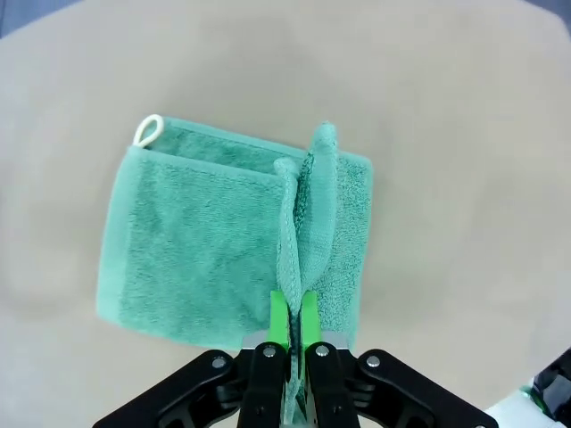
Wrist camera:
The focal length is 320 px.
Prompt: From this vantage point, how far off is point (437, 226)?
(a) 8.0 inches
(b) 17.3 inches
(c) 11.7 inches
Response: c

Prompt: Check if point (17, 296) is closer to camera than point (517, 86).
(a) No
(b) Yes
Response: b

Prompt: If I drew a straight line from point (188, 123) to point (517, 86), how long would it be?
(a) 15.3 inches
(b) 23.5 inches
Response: a

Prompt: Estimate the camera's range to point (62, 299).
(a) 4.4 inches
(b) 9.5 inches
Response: b

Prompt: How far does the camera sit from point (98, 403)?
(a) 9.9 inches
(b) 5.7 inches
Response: a

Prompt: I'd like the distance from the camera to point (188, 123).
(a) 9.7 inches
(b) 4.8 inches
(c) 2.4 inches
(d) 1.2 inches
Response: a

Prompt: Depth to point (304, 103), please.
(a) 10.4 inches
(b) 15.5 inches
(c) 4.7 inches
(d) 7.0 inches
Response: a

